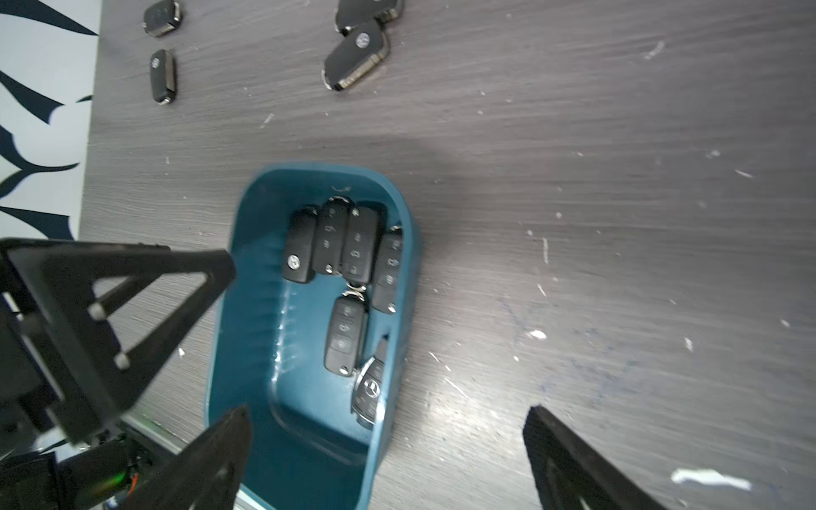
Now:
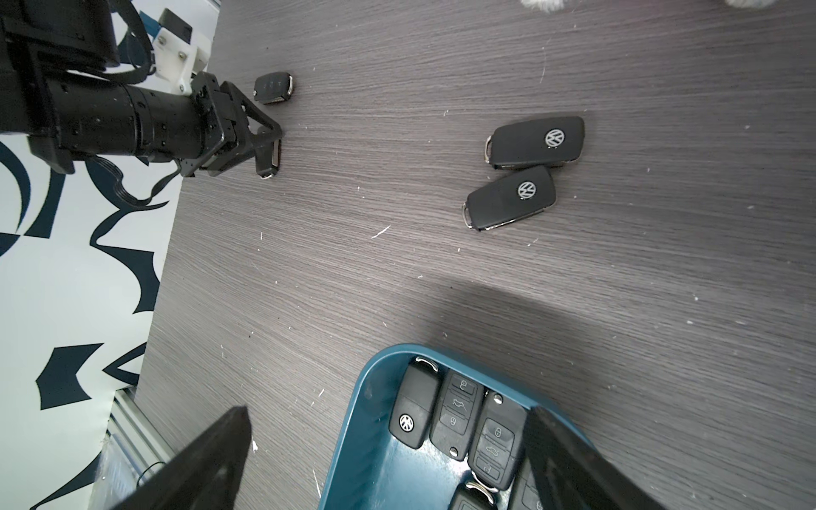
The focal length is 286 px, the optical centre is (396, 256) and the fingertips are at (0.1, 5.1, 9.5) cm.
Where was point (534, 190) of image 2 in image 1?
[368, 39]
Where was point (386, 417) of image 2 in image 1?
[279, 267]
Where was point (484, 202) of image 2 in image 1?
[336, 61]
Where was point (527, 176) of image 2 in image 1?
[362, 29]
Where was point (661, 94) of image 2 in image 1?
out of view
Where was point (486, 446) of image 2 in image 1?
[352, 253]
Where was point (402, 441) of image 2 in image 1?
[293, 280]
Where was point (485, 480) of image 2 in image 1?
[355, 282]
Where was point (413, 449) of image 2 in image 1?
[303, 283]
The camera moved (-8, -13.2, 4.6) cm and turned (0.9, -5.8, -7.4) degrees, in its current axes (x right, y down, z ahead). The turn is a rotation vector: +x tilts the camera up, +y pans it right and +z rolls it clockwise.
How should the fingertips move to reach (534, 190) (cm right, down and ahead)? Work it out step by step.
In image 1: (368, 39)
Lens distortion: small, but non-square pixels can throw off triangulation
Depth by eye ≈ 21.4 cm
Right of the camera ≈ 10.4 cm
Down from the camera ≈ -4.6 cm
From the fingertips = (right, down, depth) - fingertips = (10.4, -4.6, 21.4) - (0.1, 5.1, 9.5) = (10.3, -9.7, 11.9) cm
If I closed now, would that point be between the fingertips? no
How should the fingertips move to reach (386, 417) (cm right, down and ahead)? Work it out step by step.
In image 1: (279, 267)
Lens distortion: small
With the camera's turn undone = (279, 267) rotated by (-0.9, 5.8, 7.4) degrees = (311, 258)
Shift in y = 258 - 417 = -159 px
Pixels from centre = 258 - 256 = 2 px
Depth = (focal length * move down - pixels from centre * move ahead) / shift = (286 * (-13.2) - 2 * 4.6) / (-159) = (-3775.2 - 9.2) / (-159) = -3784.4 / (-159) = 23.8 cm
Right of the camera ≈ -0.8 cm
Down from the camera ≈ 12.5 cm
From the fingertips = (right, down, depth) - fingertips = (-0.8, 12.5, 23.8) - (0.1, 5.1, 9.5) = (-0.9, 7.4, 14.3) cm
If I closed now, would that point be between the fingertips? no
